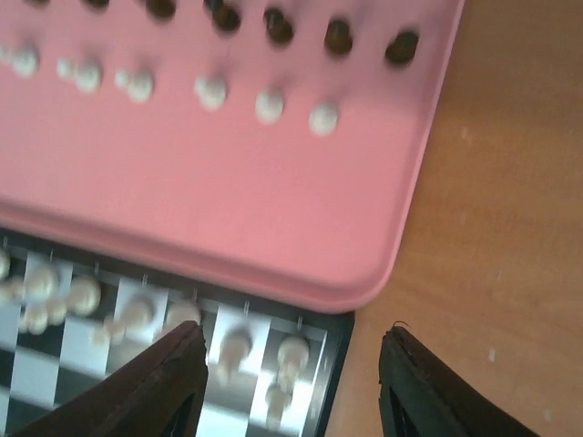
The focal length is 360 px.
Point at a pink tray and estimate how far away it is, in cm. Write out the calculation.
Pixel: (276, 211)
Opposite edges: (231, 36), (231, 285)
Apparent span = 285 − 36 = 249 px
Real span ≈ 14.3 cm
Depth = focal length × real span / apparent span = 360 × 14.3 / 249 = 20.7 cm
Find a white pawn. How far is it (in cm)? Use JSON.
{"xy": [84, 298], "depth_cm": 20.6}
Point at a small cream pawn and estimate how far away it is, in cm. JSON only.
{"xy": [41, 282], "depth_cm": 21.0}
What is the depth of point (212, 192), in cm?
21.4
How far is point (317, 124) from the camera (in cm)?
20.0
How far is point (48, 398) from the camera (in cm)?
22.9
